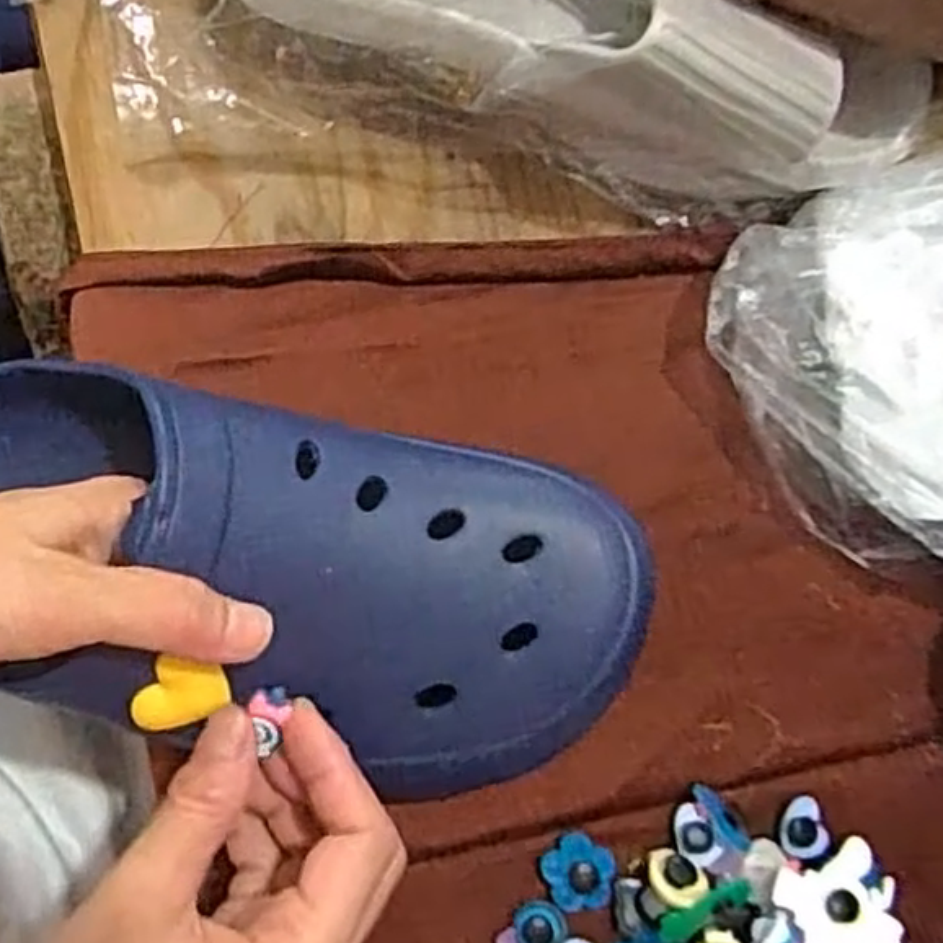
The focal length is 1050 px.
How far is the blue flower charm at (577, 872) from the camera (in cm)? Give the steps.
Endpoints: (577, 831), (577, 913)
Physical span: about 2.8 cm
Apparent span = 913 - 831 = 82 px
Depth = focal length * physical span / apparent span = 1050 * 2.8 / 82 = 35.9 cm
